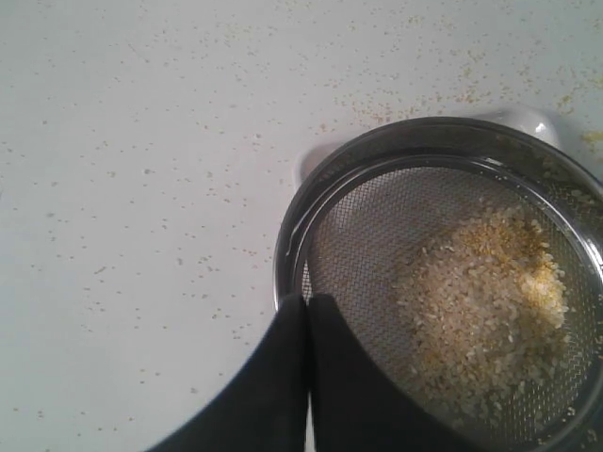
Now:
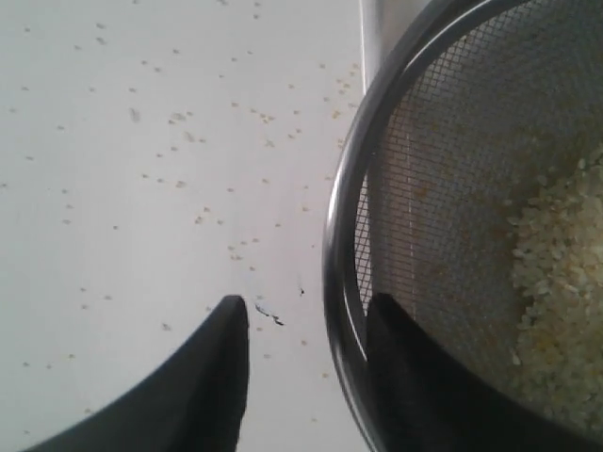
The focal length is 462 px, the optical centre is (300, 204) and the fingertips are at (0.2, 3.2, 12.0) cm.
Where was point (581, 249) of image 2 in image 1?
[433, 293]
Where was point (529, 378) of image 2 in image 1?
[426, 382]
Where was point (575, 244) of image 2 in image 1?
[429, 291]
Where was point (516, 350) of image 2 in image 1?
[413, 364]
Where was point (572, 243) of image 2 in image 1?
[428, 291]
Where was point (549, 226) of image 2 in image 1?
[414, 285]
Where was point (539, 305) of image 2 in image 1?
[419, 332]
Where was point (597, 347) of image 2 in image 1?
[460, 352]
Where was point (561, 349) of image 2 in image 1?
[440, 359]
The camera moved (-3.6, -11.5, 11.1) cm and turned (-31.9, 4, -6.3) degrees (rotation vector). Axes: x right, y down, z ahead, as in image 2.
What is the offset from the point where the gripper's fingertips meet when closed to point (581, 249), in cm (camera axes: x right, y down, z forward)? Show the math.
Same point in image 1: (433, 293)
Lens distortion: small
Without the rotation = (433, 293) rotated by (31.9, -4, 6.3) degrees = (407, 41)
Disparity in y = 41 - 249 = -208 px
Pixels from centre = 41 - 204 = -163 px
Depth = (focal length * move down - pixels from centre * move ahead) / disparity = (462 * (-11.5) - (-163) * 11.1) / (-208) = (-5313 - (-1809.3)) / (-208) = -3503.7 / (-208) = 16.8 cm
Right of the camera = (x - centre x) * depth / focal length = (581 - 300) * 16.8 / 462 = 10.2 cm
Down from the camera = (y - centre y) * depth / focal length = (249 - 204) * 16.8 / 462 = 1.6 cm
Offset = (right, down, depth) - fingertips = (10.2, 1.6, 16.8) - (0.2, 3.2, 12.0) = (10.0, -1.6, 4.8) cm
If I closed now, would that point be between the fingertips? no
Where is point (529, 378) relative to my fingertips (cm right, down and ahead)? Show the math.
Same point in image 1: (426, 382)
Lens distortion: small
Without the rotation = (426, 382) rotated by (31.9, -4, 6.3) degrees = (380, 126)
Disparity in y = 126 - 378 = -252 px
Pixels from centre = 126 - 204 = -78 px
Depth = (focal length * move down - pixels from centre * move ahead) / disparity = (462 * (-11.5) - (-78) * 11.1) / (-252) = (-5313 - (-865.8)) / (-252) = -4447.2 / (-252) = 17.6 cm
Right of the camera ≈ 8.6 cm
Down from the camera ≈ 6.5 cm
Offset = (right, down, depth) - fingertips = (8.6, 6.5, 17.6) - (0.2, 3.2, 12.0) = (8.4, 3.3, 5.6) cm
If I closed now, would that point be between the fingertips? no
